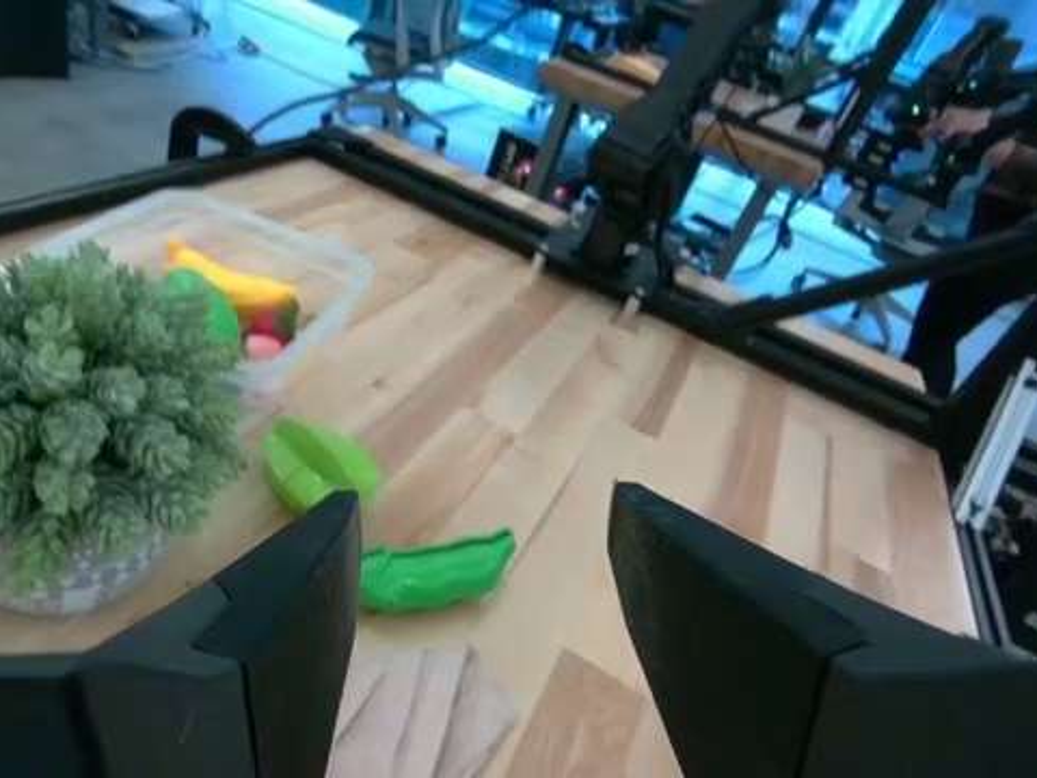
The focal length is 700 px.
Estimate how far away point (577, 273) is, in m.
0.72
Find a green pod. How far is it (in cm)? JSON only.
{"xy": [433, 575], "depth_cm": 34.3}
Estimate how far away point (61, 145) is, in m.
2.65
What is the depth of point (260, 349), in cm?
45.1
